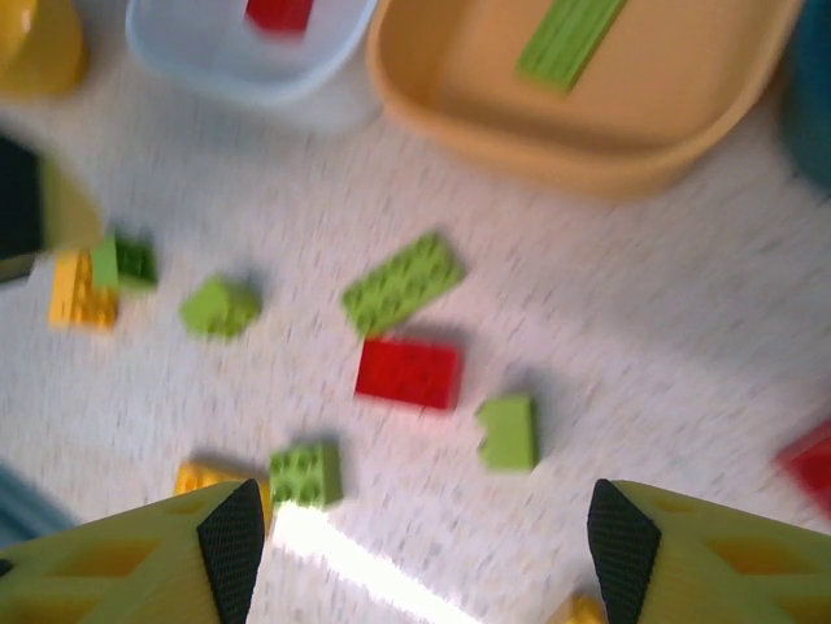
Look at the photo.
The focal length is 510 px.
**where's the green strip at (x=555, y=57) relative to the fingertips? xyz in centimeters, axes x right, y up, z backward**
[6.8, 16.6, -16.3]

